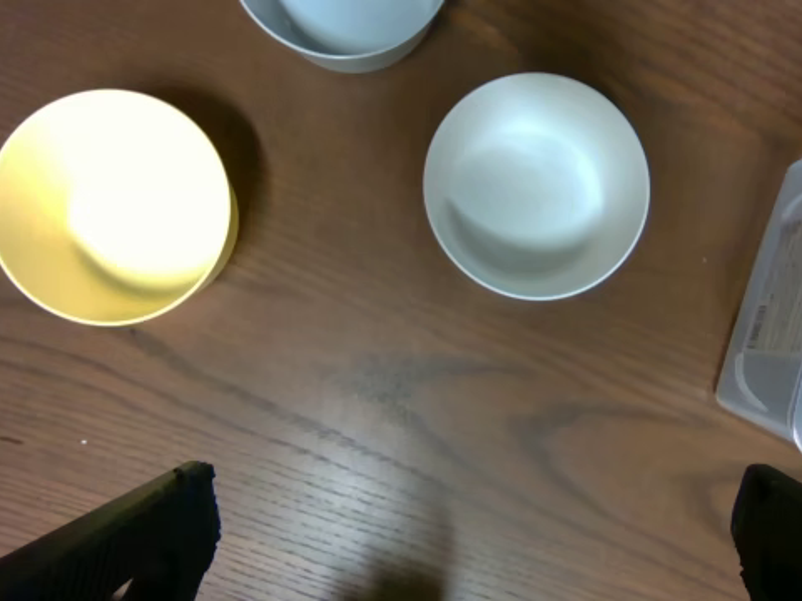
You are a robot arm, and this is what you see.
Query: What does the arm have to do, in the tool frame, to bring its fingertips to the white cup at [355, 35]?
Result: 68 millimetres left, then 74 millimetres up, then 292 millimetres forward
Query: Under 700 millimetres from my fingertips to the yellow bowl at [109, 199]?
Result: Yes
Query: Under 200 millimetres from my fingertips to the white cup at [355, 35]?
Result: No
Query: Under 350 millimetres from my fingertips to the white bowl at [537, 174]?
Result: Yes
